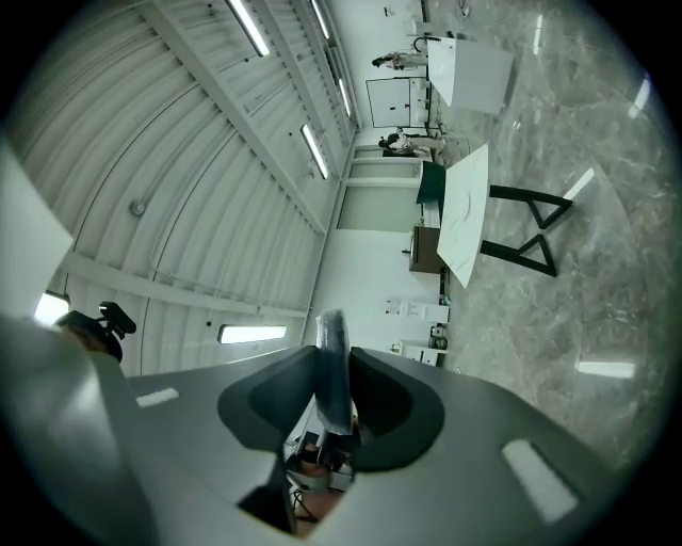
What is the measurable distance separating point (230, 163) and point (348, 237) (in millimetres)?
3013

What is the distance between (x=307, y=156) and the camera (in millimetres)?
3044

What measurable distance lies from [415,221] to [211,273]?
14.262 feet

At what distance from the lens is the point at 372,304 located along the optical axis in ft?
11.127

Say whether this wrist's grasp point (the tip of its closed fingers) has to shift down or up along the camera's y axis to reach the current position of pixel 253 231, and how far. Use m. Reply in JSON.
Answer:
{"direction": "up", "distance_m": 0.608}

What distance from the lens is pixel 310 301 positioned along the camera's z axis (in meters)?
3.677

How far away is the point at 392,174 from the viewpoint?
449.0 cm

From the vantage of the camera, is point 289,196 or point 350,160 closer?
point 289,196

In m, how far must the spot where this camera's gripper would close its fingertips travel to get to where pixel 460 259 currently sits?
1.035

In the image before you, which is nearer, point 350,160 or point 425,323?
point 425,323

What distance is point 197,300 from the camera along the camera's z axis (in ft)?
4.134

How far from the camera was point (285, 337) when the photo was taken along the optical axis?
3.162 m

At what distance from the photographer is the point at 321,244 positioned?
3.983 metres

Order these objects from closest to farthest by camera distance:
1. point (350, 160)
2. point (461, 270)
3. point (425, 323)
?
point (461, 270) < point (425, 323) < point (350, 160)

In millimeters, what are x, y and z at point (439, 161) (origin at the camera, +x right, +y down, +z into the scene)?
(2842, -3071, 3575)

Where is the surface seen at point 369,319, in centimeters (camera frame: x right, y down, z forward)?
(65.2, 104.1, 331.0)

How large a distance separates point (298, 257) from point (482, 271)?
126.73 inches

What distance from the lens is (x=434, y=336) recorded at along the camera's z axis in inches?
104.63

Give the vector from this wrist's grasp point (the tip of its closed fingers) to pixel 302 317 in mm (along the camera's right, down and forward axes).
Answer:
(-816, 1000, 3391)

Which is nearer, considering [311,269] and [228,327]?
[228,327]

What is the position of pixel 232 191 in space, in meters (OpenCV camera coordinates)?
(-1.315, -0.985, 1.671)

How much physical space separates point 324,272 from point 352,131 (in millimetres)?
5212

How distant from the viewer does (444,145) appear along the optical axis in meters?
2.997

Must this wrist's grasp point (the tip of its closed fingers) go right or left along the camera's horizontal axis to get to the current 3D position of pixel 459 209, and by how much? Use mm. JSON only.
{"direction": "right", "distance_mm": 801}

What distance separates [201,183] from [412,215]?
14.269ft

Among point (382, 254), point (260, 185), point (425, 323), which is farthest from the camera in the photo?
point (382, 254)

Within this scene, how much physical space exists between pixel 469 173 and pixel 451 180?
0.374 m
